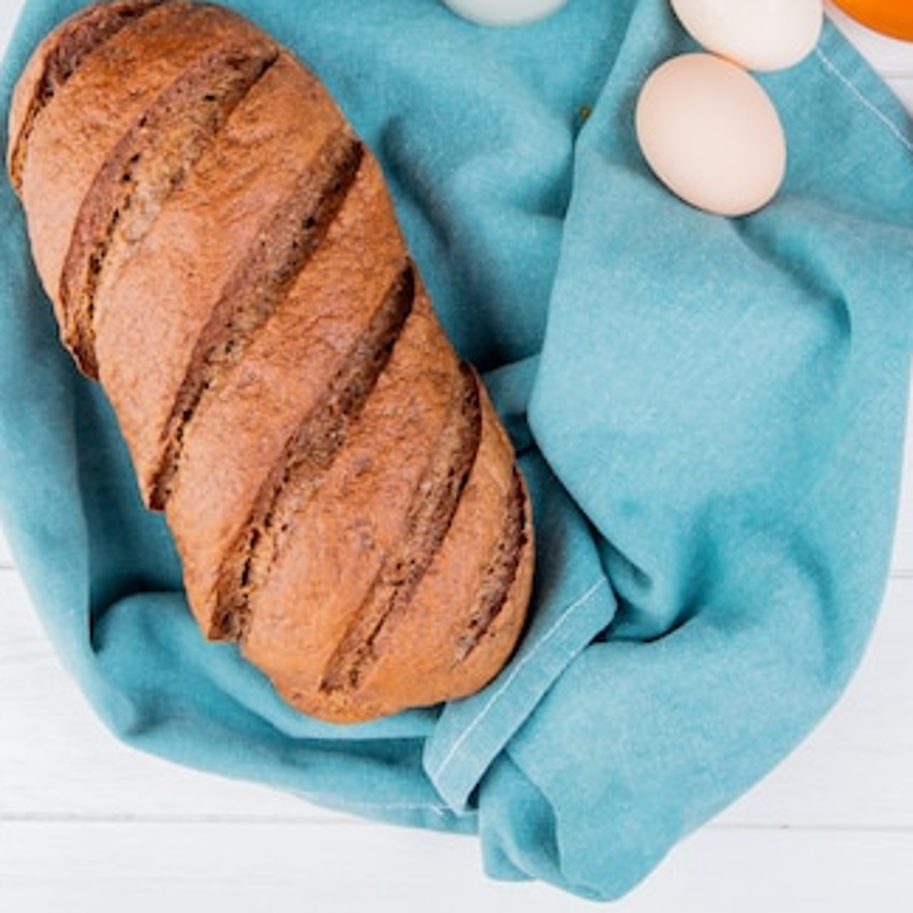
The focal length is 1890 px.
- depth reading for the blue cloth: 62.7cm
- width of the bread crust in scene: 10.5cm
- the bread crust depth (from camera): 58.6cm
- approx. length of the bread crust: 24.4cm
- the bread crust at (x=269, y=359) / the blue cloth at (x=573, y=350) distance: 10.3cm
